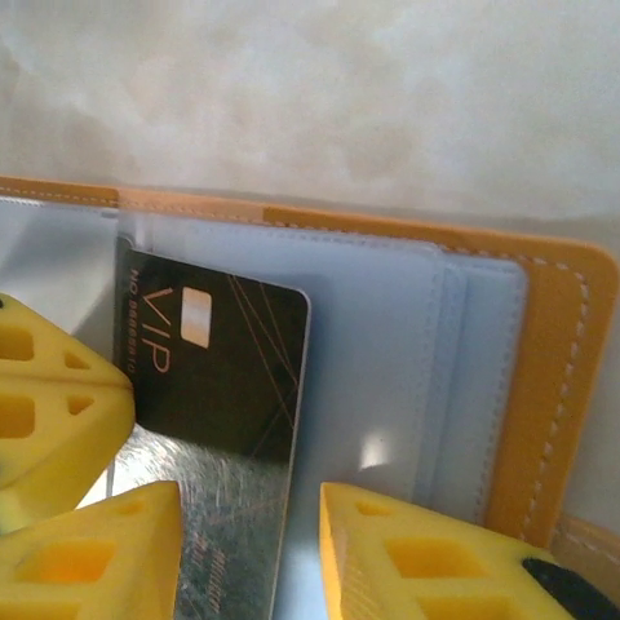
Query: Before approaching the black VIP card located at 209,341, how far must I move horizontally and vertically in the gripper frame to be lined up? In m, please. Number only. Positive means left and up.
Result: [0.008, 0.022]
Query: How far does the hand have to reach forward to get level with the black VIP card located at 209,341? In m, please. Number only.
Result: 0.023
